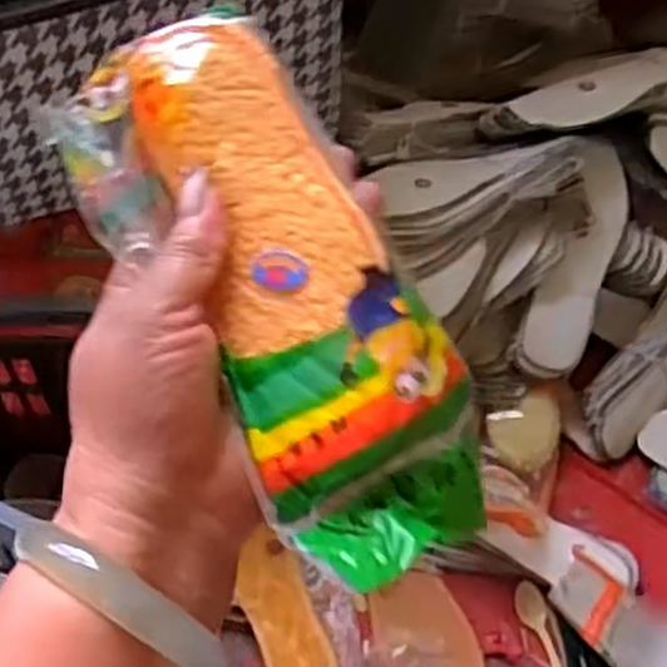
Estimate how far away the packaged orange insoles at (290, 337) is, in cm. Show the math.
Endpoints: (124, 43), (430, 551)
Actual size: about 19.3 cm
Size in pixels = sqrt((430 - 124)^2 + (551 - 43)^2) = 593 px
Focal length: about 980 px
Depth = focal length * actual size / size in pixels = 980 * 19.3 / 593 = 31.9 cm
